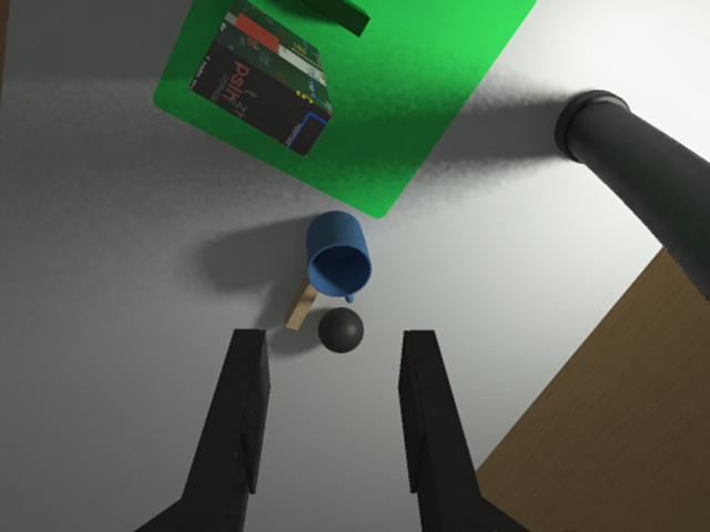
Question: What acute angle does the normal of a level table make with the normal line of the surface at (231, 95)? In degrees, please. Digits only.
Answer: 0

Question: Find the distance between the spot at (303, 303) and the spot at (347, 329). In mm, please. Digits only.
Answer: 72

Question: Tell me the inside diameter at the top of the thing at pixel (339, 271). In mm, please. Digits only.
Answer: 75

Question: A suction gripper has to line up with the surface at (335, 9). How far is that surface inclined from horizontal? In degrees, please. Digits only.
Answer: 0

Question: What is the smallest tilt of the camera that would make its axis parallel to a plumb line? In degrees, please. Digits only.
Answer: 34

